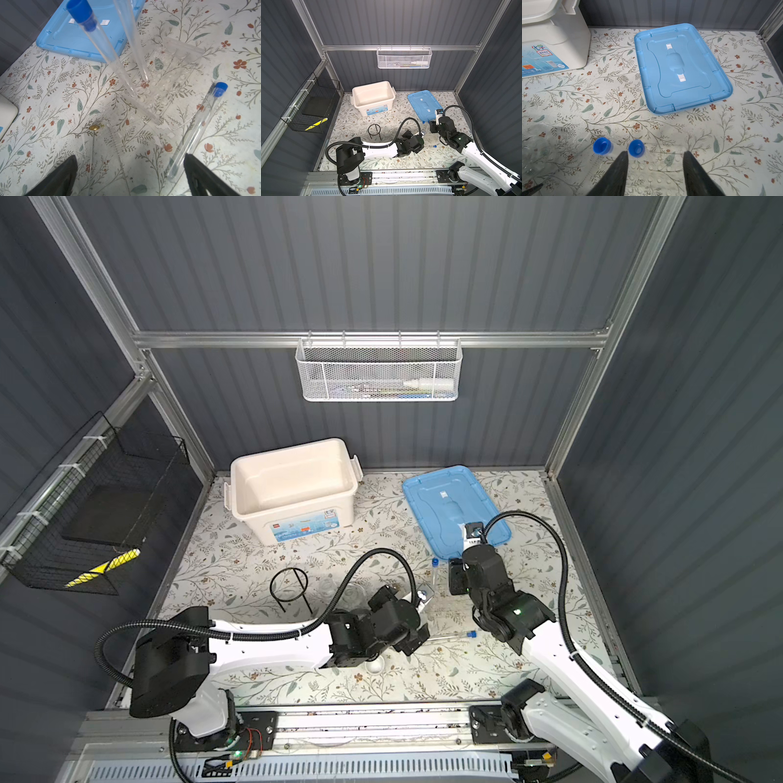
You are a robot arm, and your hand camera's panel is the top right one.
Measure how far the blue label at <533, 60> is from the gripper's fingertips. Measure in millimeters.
436 mm.
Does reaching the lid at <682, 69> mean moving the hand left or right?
Right.
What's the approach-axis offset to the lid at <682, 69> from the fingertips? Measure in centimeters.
29.0 cm.
